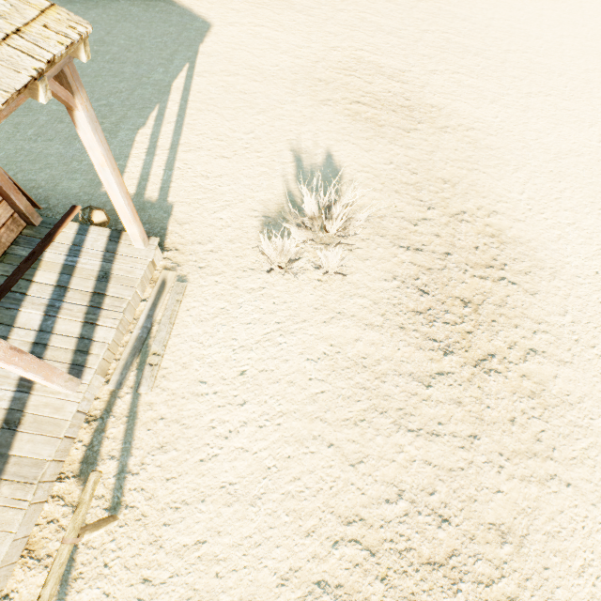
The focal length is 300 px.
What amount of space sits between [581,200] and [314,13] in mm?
11971

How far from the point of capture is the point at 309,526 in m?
3.87

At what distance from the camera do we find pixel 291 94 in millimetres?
8875

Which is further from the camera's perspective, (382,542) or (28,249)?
(28,249)

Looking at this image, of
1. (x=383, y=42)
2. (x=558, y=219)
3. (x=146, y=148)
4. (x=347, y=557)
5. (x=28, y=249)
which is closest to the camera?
(x=347, y=557)

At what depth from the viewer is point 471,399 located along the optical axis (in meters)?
5.02

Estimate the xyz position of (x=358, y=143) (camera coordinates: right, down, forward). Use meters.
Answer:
(1.56, -4.26, 8.14)

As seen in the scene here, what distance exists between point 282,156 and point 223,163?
4.75ft

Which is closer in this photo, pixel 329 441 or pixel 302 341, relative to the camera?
pixel 329 441

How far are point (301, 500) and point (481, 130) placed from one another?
36.5 ft

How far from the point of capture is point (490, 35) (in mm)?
13734

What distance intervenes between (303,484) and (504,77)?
15598 mm

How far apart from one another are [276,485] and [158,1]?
50.5 ft

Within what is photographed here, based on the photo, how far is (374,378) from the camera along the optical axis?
4953mm

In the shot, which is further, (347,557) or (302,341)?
(302,341)

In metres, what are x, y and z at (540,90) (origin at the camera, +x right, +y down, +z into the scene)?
(9.19, -8.04, 11.52)

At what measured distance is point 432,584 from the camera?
375cm

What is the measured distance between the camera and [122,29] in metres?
9.33

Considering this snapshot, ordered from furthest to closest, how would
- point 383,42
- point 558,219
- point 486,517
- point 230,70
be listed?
point 383,42
point 230,70
point 558,219
point 486,517

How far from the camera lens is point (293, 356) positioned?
16.2 ft

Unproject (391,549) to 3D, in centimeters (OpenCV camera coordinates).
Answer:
(117, 321, 387)

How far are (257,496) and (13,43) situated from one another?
16.6ft

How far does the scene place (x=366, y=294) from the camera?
5.76 metres
